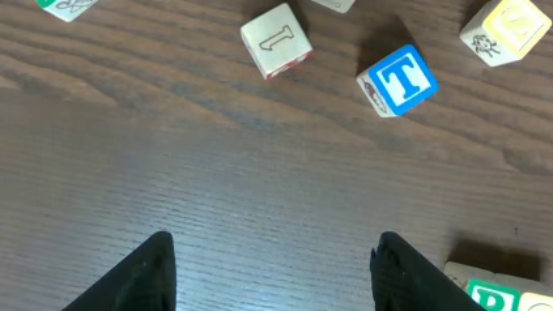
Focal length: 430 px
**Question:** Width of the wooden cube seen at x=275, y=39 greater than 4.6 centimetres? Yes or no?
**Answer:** No.

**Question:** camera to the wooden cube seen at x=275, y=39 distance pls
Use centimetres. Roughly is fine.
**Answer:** 23 centimetres.

